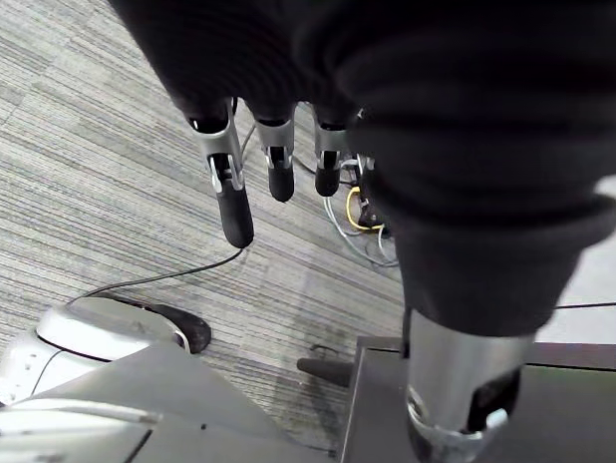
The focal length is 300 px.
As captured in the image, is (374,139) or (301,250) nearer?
(374,139)

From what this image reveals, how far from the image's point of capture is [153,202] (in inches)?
21.87

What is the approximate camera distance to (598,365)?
0.167 m

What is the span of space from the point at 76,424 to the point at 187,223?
53.0cm

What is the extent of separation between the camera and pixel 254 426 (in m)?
0.090

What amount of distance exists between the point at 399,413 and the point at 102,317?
10.65 inches

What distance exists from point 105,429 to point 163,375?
0.155 feet

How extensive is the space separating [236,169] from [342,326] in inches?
22.78

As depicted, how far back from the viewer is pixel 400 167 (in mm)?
50

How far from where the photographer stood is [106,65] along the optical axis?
0.585 metres

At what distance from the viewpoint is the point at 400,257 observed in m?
0.062

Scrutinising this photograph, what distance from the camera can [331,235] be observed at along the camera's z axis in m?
0.687

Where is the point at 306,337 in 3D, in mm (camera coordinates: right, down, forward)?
(-2, 215, 600)

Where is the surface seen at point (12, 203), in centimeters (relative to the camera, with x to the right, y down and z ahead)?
(-45.2, -4.3, 47.8)

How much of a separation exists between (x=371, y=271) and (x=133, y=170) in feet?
1.734

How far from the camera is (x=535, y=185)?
0.042m

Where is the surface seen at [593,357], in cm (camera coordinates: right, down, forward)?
(17.1, 7.6, 17.0)

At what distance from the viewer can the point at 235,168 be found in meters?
0.118

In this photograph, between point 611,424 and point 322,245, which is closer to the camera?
point 611,424

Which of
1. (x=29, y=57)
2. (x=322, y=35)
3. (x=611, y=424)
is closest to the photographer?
(x=322, y=35)

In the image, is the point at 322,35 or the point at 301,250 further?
the point at 301,250

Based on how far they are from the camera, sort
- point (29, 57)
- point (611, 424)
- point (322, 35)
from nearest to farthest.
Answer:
point (322, 35), point (611, 424), point (29, 57)

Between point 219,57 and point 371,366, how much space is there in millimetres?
356
